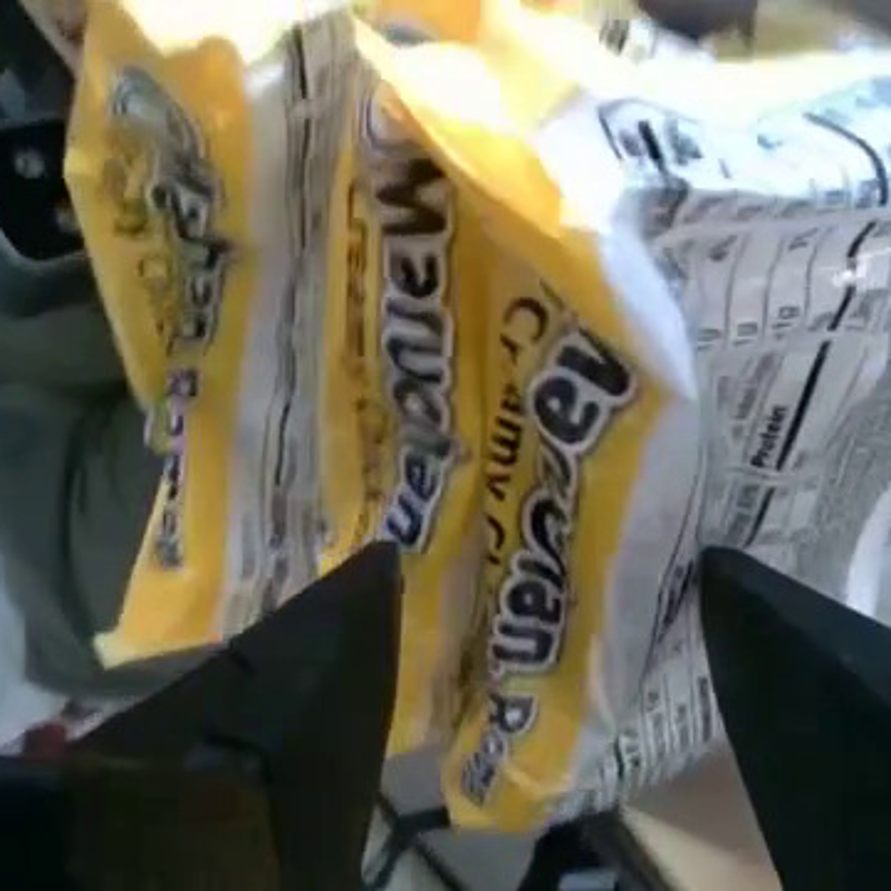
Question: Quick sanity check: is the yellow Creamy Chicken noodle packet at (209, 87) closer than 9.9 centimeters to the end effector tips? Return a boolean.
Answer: True

